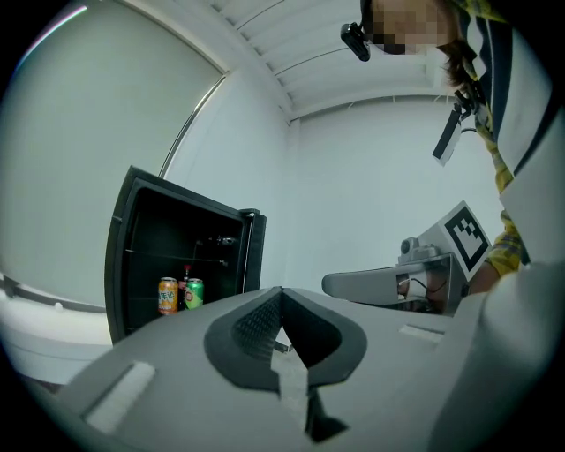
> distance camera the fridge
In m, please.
0.42
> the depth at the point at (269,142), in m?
1.23
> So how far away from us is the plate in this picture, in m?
Plate not found
